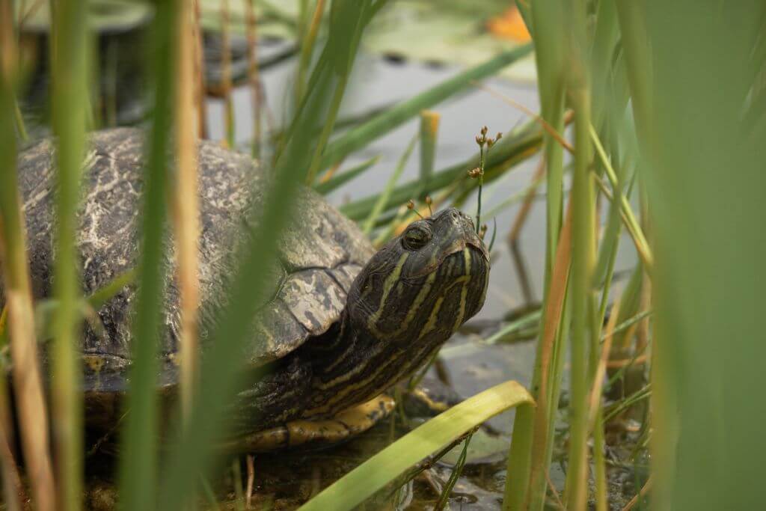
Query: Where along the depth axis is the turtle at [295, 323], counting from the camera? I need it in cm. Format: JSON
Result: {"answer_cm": 50.9}
